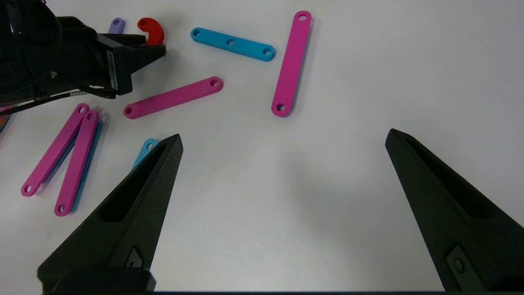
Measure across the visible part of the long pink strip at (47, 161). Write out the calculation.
Real size ~ 12.9 cm
Opposite edges: (24, 196), (86, 105)
Size in the image = sqrt((86 - 24)**2 + (196 - 105)**2) = 110 px
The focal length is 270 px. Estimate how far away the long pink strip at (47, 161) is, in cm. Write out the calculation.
Distance = focal length * real size / size in the image = 270 * 12.9 / 110 = 31.7 cm
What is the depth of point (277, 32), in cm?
31.7
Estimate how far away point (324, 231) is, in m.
0.24
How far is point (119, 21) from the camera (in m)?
0.38
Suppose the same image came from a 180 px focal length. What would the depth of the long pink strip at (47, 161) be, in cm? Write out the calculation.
Distance = focal length * real size / size in the image = 180 * 12.9 / 110 = 21.1 cm
